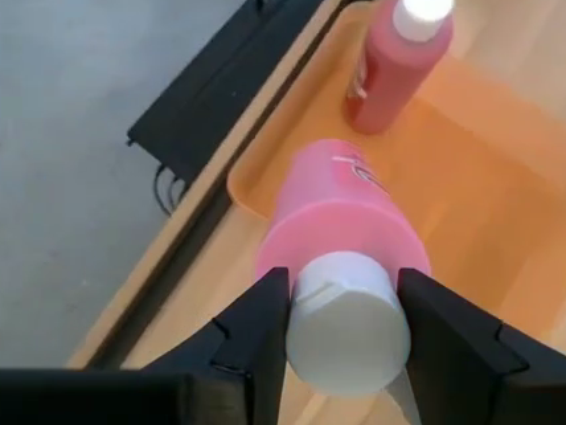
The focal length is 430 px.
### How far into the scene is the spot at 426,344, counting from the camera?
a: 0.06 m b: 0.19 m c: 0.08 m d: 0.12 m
c

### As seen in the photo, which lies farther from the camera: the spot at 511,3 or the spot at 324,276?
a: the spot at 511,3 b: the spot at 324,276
a

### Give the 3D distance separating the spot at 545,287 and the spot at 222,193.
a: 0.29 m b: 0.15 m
a

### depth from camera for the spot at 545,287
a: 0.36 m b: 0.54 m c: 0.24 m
a

